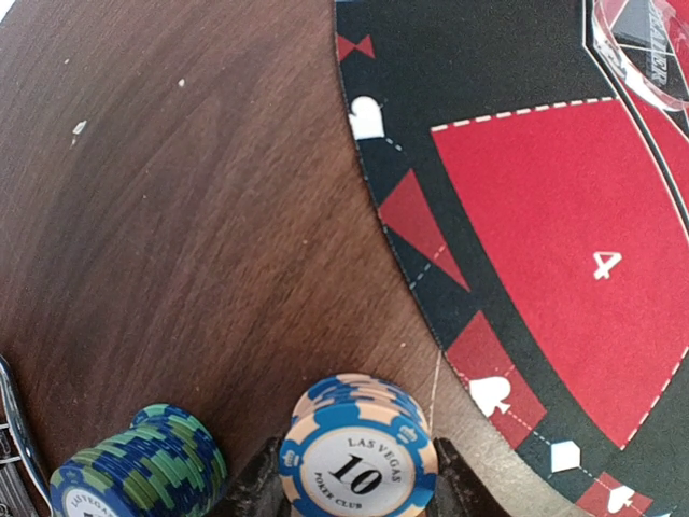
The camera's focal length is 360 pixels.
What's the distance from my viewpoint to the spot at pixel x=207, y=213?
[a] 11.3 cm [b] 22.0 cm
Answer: a
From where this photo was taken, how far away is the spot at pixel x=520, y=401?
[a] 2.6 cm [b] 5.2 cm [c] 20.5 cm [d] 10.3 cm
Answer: d
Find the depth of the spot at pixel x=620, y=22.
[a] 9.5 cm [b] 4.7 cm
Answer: a
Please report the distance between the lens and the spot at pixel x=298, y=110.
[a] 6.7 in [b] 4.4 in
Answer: b
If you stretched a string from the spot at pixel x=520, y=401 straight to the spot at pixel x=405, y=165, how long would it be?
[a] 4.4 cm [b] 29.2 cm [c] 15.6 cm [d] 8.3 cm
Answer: d
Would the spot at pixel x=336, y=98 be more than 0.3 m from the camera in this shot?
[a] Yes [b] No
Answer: b
